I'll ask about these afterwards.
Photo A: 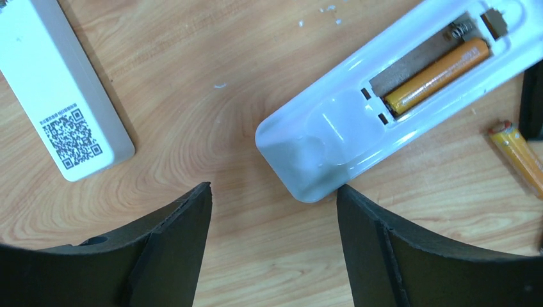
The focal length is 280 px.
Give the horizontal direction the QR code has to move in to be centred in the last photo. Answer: Right
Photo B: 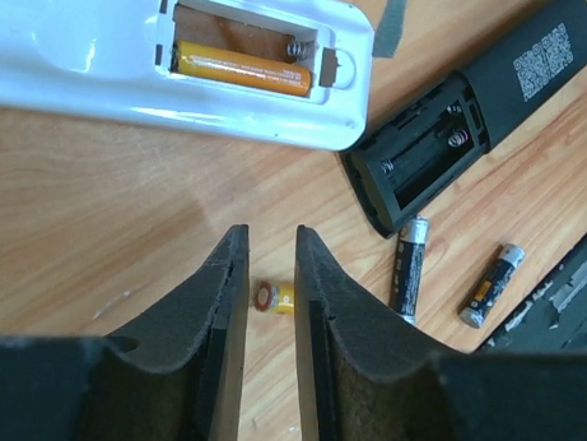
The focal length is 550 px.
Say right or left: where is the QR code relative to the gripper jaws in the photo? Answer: Right
